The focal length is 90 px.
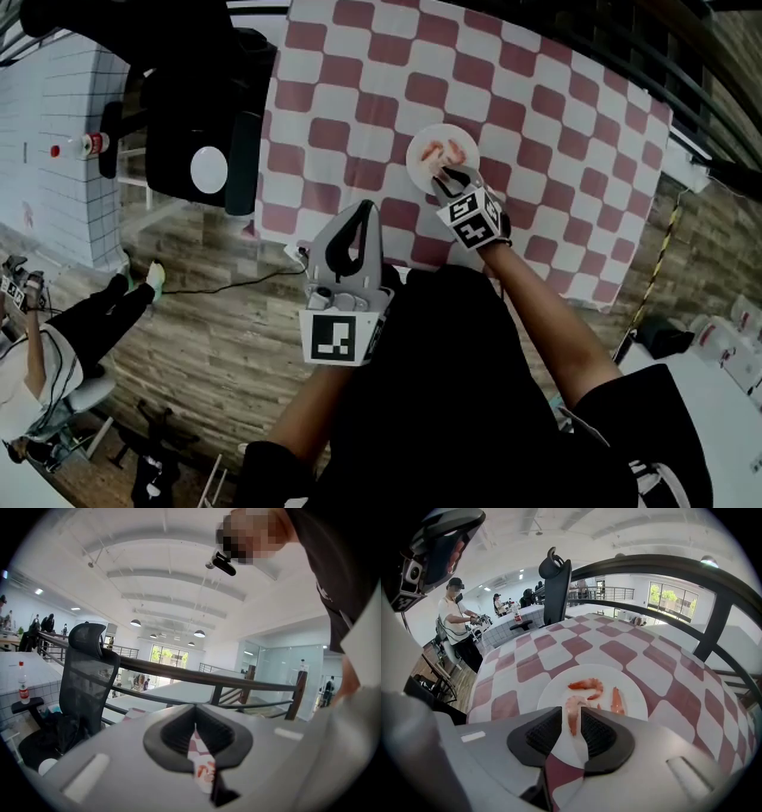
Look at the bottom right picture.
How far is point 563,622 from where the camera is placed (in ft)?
1.32

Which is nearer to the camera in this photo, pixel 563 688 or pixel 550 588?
pixel 563 688

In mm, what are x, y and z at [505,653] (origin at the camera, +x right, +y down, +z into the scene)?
(-230, -28, 272)

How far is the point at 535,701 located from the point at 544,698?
0.95 inches

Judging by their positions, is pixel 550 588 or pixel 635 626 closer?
pixel 635 626

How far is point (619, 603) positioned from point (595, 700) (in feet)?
1.61

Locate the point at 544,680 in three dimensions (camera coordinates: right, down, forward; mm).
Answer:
(-52, 37, 170)

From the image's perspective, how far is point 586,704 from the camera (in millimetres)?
122

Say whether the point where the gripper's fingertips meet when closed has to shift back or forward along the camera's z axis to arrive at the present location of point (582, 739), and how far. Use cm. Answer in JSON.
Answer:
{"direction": "back", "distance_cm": 1.9}

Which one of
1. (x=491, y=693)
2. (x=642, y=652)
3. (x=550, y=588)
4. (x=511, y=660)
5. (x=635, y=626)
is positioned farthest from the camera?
(x=550, y=588)

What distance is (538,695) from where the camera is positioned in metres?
0.15

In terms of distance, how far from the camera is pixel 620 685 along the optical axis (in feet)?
0.42

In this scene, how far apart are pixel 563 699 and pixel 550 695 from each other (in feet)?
0.07

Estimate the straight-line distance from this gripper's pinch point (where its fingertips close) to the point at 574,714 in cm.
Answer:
2.2

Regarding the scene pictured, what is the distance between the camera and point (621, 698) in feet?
0.38

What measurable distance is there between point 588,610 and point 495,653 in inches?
196.98

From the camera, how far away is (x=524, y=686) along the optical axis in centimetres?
16.3

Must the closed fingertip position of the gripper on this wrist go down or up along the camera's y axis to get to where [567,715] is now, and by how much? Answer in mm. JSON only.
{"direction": "down", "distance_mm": 21}

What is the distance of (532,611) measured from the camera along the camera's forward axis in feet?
2.72

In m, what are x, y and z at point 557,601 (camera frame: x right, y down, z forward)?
(-0.082, -0.368, 0.484)

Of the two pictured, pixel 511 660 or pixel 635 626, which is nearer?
pixel 511 660

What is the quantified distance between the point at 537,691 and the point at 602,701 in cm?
11.2

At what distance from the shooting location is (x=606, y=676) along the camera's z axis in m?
0.14

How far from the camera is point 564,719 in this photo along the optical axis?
109mm

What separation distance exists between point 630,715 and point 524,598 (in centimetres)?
249.2

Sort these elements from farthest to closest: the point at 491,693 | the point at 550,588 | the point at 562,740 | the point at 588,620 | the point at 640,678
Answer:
the point at 550,588 > the point at 588,620 > the point at 491,693 > the point at 640,678 > the point at 562,740

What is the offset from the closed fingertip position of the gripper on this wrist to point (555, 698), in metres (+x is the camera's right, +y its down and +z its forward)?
(-0.018, 0.004, 0.026)
